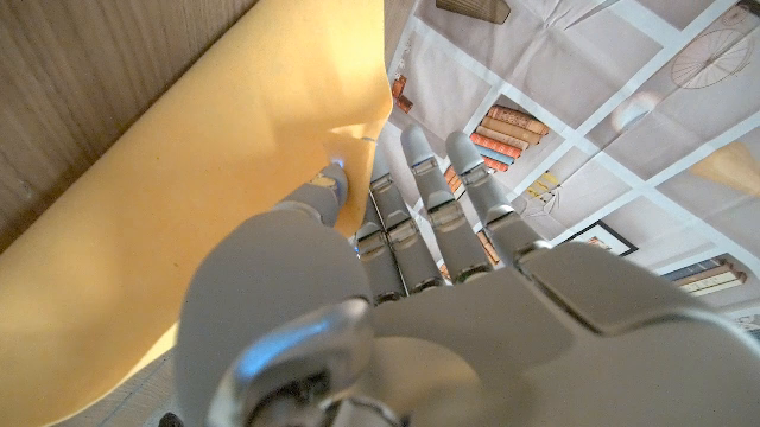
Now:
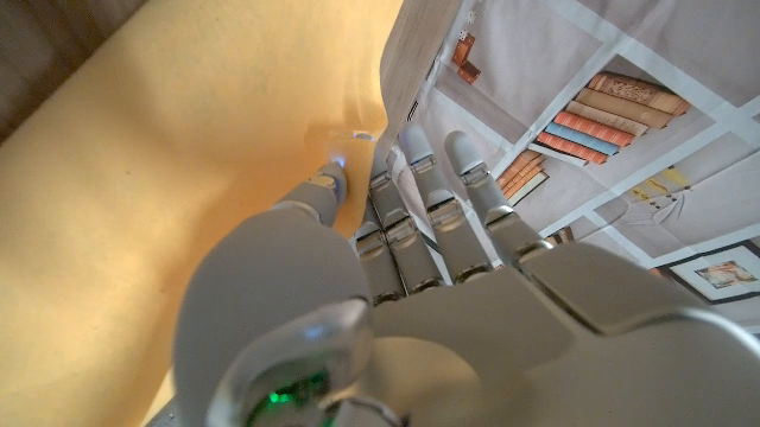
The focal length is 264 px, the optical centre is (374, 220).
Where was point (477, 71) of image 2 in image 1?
[411, 103]
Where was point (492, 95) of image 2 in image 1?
[423, 121]
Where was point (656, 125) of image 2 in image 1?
[533, 142]
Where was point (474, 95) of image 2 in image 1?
[410, 121]
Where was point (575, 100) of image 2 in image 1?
[481, 125]
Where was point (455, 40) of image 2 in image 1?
[392, 80]
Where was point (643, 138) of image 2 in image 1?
[526, 151]
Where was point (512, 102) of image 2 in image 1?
[438, 126]
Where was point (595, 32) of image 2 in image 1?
[486, 78]
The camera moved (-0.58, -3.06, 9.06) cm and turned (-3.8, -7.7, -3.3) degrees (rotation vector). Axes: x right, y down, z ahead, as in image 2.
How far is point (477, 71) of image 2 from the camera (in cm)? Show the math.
Same point in image 1: (411, 103)
Lens distortion: small, but non-square pixels can throw off triangulation
Estimated depth ~ 45.3 cm
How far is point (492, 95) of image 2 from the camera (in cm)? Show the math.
Same point in image 1: (423, 121)
Lens distortion: small, but non-square pixels can throw off triangulation
Estimated depth ~ 46.1 cm
